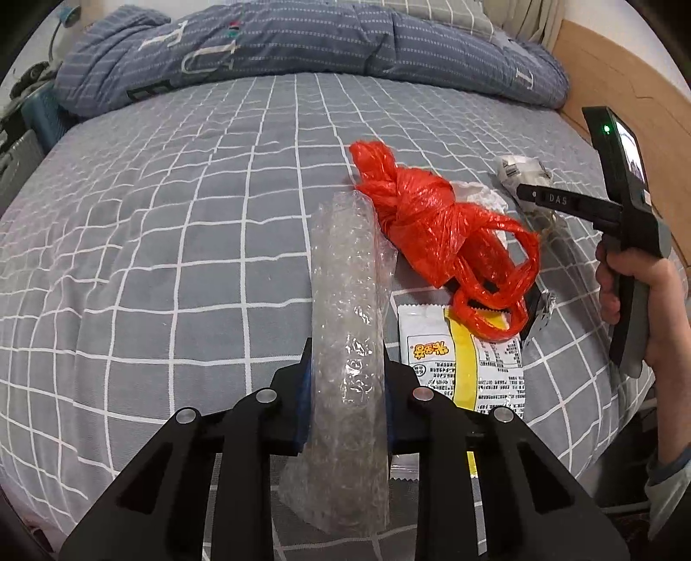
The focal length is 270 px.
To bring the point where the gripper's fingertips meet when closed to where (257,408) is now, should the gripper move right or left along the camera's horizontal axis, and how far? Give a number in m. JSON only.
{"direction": "left", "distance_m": 0.025}

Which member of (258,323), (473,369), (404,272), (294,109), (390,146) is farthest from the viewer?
(294,109)

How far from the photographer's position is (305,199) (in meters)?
0.21

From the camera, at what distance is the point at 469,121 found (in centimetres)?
41.7

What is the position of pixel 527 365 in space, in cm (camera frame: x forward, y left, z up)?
(14.2, -12.5, -5.5)

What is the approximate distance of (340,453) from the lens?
6.8 cm

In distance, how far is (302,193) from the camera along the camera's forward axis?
8.64 inches

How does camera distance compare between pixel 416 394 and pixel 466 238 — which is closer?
pixel 416 394

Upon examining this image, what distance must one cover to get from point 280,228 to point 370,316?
4.99 inches

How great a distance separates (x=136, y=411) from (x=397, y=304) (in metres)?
0.18

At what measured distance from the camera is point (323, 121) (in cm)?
32.3

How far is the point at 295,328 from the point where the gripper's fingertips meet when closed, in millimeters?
38

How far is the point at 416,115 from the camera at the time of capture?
38.2cm

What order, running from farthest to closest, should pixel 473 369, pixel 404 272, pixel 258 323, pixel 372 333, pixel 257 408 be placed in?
pixel 404 272 > pixel 258 323 > pixel 473 369 > pixel 372 333 > pixel 257 408

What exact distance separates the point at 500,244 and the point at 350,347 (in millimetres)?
132

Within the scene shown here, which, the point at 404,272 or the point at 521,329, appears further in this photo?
the point at 404,272

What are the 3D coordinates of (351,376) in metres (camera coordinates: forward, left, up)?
(0.085, -0.003, -0.031)

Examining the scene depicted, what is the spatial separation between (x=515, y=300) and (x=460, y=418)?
119 mm

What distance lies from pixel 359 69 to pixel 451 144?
417 mm

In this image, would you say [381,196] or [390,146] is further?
[390,146]

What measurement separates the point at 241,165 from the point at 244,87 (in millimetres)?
384

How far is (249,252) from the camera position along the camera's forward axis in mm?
181

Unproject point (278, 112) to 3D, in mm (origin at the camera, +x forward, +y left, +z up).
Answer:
(342, 99, 265)

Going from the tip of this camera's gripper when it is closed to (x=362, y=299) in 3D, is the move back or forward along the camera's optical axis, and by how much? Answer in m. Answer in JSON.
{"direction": "back", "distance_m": 0.032}

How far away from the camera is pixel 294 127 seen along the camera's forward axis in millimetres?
305

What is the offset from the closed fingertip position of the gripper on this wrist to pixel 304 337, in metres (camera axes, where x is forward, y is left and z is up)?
(0.023, 0.022, 0.003)

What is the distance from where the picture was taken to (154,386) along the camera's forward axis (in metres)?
0.12
